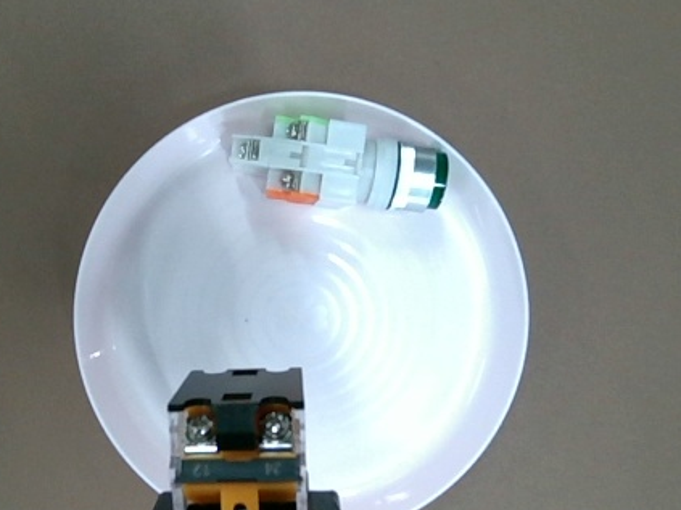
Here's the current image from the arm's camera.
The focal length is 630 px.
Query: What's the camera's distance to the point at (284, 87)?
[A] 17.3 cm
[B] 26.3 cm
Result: [B] 26.3 cm
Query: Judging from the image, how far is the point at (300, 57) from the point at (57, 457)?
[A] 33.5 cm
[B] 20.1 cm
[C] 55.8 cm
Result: [B] 20.1 cm
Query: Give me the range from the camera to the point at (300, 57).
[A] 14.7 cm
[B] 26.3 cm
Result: [B] 26.3 cm
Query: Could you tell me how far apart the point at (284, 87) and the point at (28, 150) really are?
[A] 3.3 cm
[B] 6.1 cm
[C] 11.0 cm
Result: [C] 11.0 cm
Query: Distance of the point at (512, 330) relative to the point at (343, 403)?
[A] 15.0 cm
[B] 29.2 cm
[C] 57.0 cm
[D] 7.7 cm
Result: [D] 7.7 cm
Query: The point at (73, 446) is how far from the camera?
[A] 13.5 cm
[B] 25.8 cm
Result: [B] 25.8 cm
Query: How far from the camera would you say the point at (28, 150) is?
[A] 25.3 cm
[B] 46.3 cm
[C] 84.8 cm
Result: [A] 25.3 cm
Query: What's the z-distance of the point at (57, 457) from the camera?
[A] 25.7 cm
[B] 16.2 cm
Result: [A] 25.7 cm
